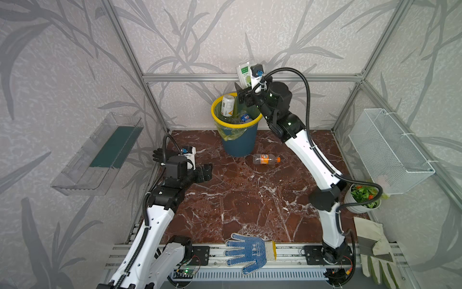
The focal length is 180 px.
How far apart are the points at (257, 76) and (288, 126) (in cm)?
18.1
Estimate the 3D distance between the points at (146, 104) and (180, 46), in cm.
40.4
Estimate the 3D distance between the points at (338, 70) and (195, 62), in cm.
77.2
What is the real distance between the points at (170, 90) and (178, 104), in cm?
10.5
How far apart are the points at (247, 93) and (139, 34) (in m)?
0.638
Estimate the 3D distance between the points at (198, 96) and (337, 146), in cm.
95.3
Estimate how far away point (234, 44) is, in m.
0.865
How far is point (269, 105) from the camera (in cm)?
53.2
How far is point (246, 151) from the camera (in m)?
1.119
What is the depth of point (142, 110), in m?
1.015
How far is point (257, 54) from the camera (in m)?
0.895
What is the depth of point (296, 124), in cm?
53.8
